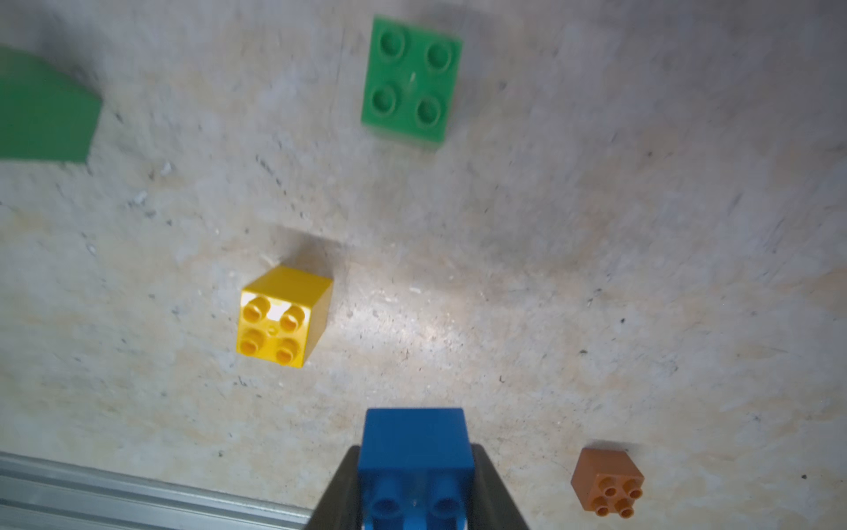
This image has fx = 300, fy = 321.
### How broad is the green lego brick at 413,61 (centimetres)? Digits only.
3.0

